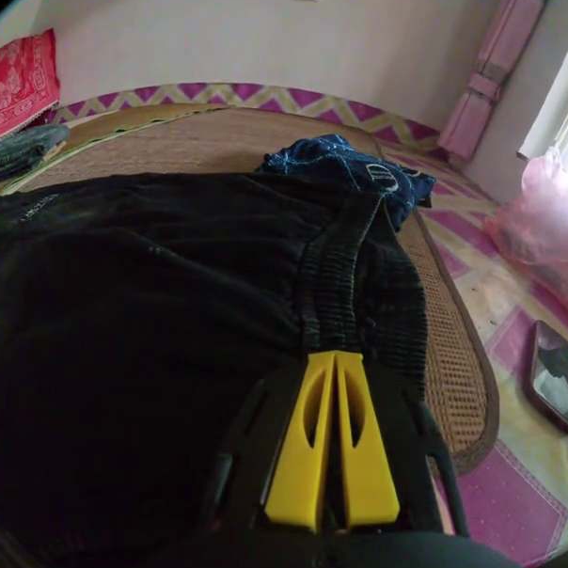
1. Between the pink bag and pixel (465, 335), which is at greater depth?
the pink bag
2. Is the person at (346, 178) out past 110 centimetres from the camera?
No person in view, so I can't say.
3. What distance separates pixel (314, 173) from the camera, in centimeters?
approx. 54.2 centimetres
4. How far is the blue garment at (344, 165) from me, looking through this camera, in centimeters?
approx. 53.9 centimetres
5. Measure the straight-line distance from pixel (203, 349) to pixel (118, 344). Measure in centimeters.
approx. 7.5 centimetres
